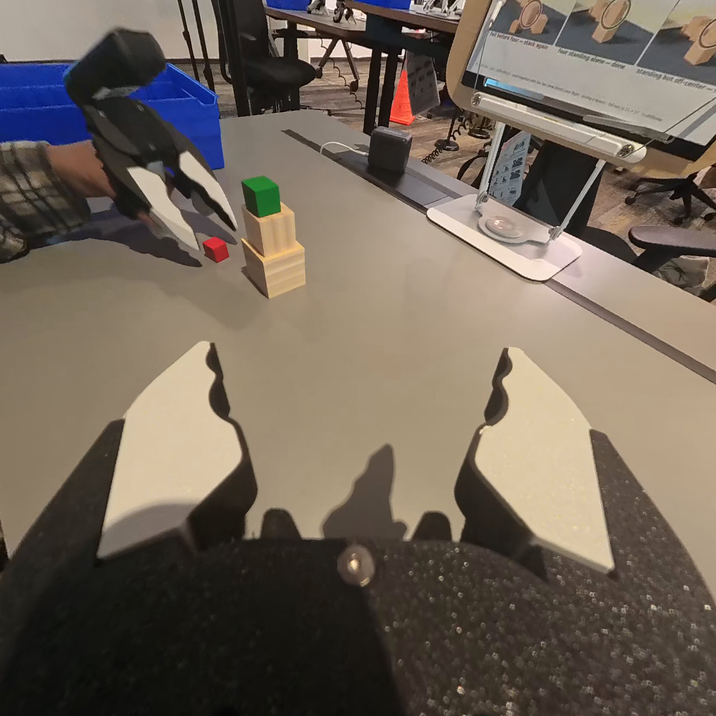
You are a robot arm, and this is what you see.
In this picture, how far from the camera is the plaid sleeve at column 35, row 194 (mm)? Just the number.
317

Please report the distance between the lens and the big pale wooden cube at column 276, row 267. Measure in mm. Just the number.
326

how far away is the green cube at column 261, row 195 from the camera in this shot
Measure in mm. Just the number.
275

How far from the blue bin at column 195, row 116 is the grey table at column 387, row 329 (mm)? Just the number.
456

